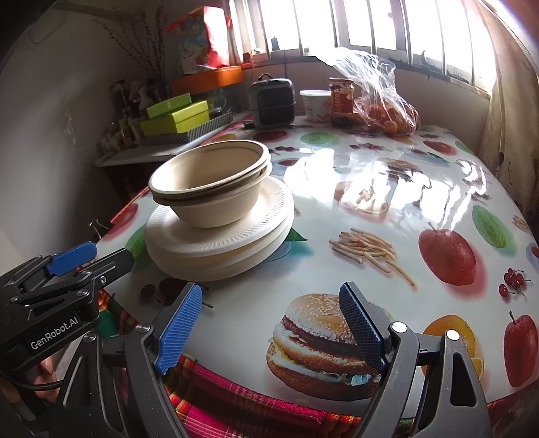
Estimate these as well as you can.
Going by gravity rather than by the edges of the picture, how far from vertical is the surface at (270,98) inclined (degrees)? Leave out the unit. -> 1
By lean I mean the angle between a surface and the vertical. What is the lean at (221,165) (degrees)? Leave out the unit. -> 35
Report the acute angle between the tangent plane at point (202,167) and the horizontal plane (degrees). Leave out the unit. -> 58
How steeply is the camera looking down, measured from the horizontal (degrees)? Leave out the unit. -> 40
